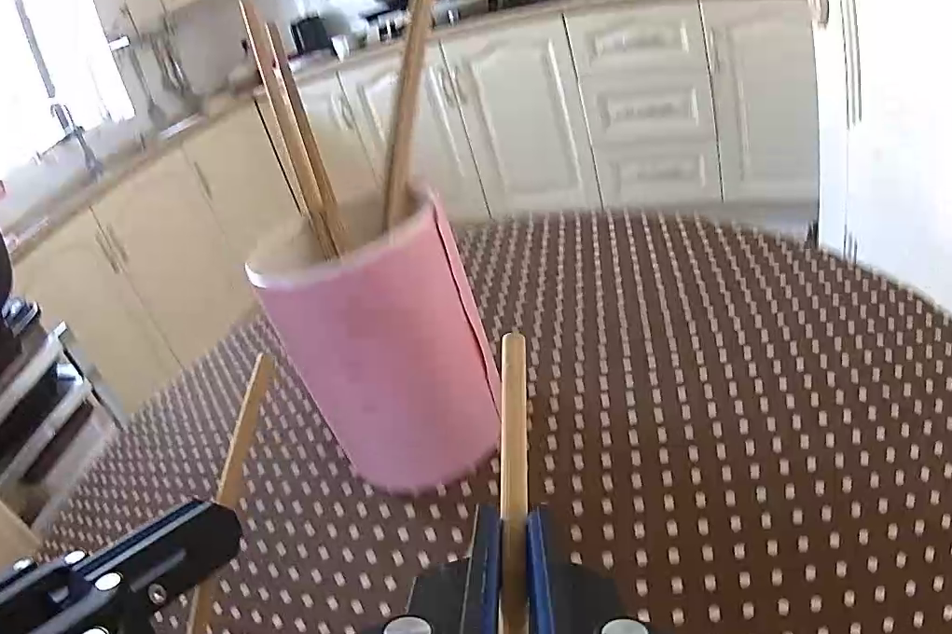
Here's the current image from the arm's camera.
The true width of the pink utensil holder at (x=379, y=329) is 7.4 cm.
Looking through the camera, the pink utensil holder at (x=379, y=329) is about 19.7 cm away.
